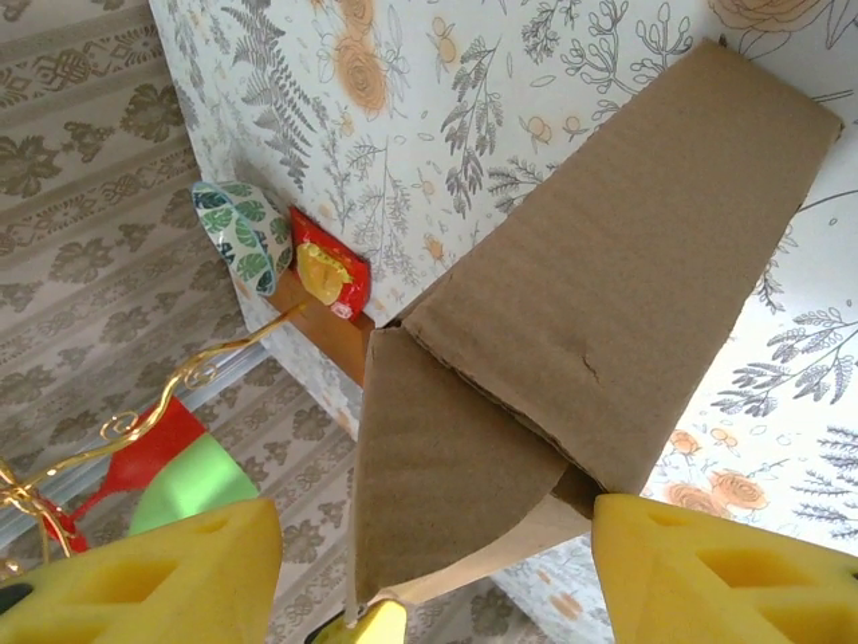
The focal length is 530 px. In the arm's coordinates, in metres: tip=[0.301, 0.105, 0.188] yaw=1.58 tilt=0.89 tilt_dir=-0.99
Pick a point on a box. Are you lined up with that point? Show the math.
Box: pixel (528, 392)
Where the gripper would land if it went straight down: (467, 492)
Gap right in the image: about -0.003 m
Gap up in the image: about 0.007 m
Image right, in the arm's axes = (cos(yaw), sin(yaw)) = (cos(1.58), sin(1.58)) = (-0.009, 1.000)
Image up, in the arm's axes = (-sin(yaw), cos(yaw)) = (-1.000, -0.009)
Move = gap right * image right + gap up * image up = -0.003 * (-0.009, 1.000) + 0.007 * (-1.000, -0.009) = (-0.007, -0.003) m
Target = tip + move = (0.301, 0.105) + (-0.007, -0.003) = (0.294, 0.102) m
Distance to move = sqrt((-0.007)^2 + (-0.003)^2) = 0.008 m
Lined up (within 0.02 m)? 0.008 < 0.02, so yes
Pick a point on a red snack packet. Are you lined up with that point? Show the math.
Red snack packet: pixel (335, 275)
Where the gripper would land if it went straight down: (467, 492)
Gap right in the image: about -0.280 m
Gap up in the image: about -0.242 m (measured in the arm's xy plane; from this camera angle, the point appears above the landing spot)
Image right, in the arm's axes = (cos(yaw), sin(yaw)) = (cos(1.58), sin(1.58)) = (-0.009, 1.000)
Image up, in the arm's axes = (-sin(yaw), cos(yaw)) = (-1.000, -0.009)
Move = gap right * image right + gap up * image up = -0.280 * (-0.009, 1.000) + (-0.242) * (-1.000, -0.009) = (0.245, -0.278) m
Target = tip + move = (0.301, 0.105) + (0.245, -0.278) = (0.546, -0.173) m
Distance to move = sqrt(0.245^2 + (-0.278)^2) = 0.371 m
Lined up (within 0.02 m)? 0.371 >= 0.02, so no
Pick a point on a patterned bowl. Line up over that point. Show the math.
Patterned bowl: pixel (239, 208)
Where the gripper would land if it went straight down: (467, 492)
Gap right in the image: about -0.351 m
Gap up in the image: about -0.184 m (measured in the arm's xy plane; from this camera angle, the point appears above the landing spot)
Image right, in the arm's axes = (cos(yaw), sin(yaw)) = (cos(1.58), sin(1.58)) = (-0.009, 1.000)
Image up, in the arm's axes = (-sin(yaw), cos(yaw)) = (-1.000, -0.009)
Move = gap right * image right + gap up * image up = -0.351 * (-0.009, 1.000) + (-0.184) * (-1.000, -0.009) = (0.187, -0.349) m
Target = tip + move = (0.301, 0.105) + (0.187, -0.349) = (0.488, -0.244) m
Distance to move = sqrt(0.187^2 + (-0.349)^2) = 0.396 m
Already lined up (within 0.02 m)? 0.396 >= 0.02, so no
